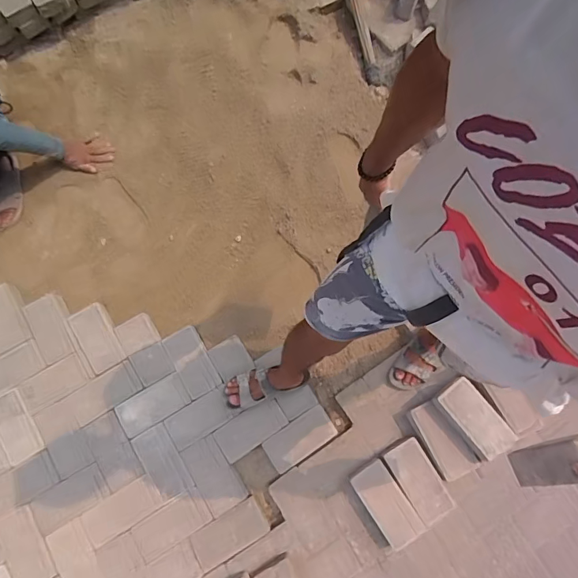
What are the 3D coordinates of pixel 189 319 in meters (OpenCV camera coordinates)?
(-0.306, 0.093, 1.310)

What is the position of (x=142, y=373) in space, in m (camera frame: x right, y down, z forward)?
(-0.424, 0.244, 1.231)

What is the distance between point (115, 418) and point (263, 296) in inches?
22.02

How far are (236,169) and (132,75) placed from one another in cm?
51.2

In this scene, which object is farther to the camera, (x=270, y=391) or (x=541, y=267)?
(x=270, y=391)

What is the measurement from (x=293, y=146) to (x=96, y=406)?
1.035 m

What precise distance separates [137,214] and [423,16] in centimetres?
123.0

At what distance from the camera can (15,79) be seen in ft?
4.719

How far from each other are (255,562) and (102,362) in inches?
27.13

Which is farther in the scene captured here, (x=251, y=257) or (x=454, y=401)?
(x=251, y=257)

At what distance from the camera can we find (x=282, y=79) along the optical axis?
1531 millimetres

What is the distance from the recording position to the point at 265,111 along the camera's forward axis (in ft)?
4.930

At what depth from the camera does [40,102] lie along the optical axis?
1463mm

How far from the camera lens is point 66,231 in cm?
137.8

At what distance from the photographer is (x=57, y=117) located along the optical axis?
150.3 centimetres

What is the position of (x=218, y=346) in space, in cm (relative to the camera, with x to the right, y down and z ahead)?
(-21.4, 17.4, 128.9)

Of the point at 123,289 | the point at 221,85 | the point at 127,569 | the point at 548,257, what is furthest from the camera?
the point at 221,85

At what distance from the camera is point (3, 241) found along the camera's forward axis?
1.339 m

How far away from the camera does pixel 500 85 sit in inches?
8.93

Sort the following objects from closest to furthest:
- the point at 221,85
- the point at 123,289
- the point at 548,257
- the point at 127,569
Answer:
the point at 548,257 < the point at 127,569 < the point at 123,289 < the point at 221,85

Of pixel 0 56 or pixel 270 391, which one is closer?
pixel 270 391

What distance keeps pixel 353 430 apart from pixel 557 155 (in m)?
1.117

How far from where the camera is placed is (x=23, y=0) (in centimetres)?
136.9
